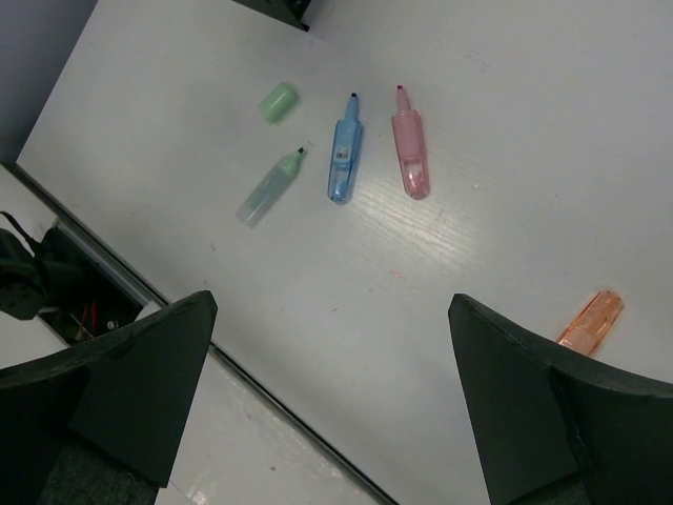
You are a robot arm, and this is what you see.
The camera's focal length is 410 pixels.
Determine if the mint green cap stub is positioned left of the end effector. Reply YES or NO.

YES

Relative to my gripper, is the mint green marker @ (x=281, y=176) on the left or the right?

left

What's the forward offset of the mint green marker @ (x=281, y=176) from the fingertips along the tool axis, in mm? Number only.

263

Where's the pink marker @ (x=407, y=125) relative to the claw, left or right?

right

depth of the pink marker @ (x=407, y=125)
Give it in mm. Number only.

393

